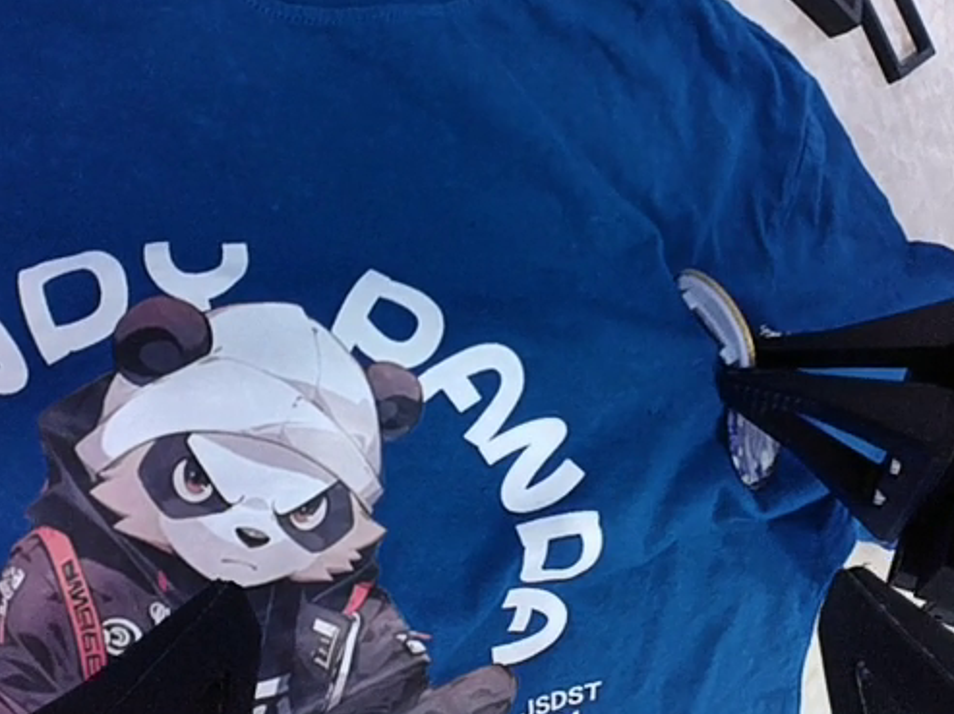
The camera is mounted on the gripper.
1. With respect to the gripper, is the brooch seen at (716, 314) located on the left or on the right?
Right
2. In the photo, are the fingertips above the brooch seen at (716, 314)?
No
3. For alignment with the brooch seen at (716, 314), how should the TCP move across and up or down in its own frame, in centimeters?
Right 6.8 centimeters and down 2.4 centimeters
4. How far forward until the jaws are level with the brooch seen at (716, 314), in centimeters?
14.4 centimeters
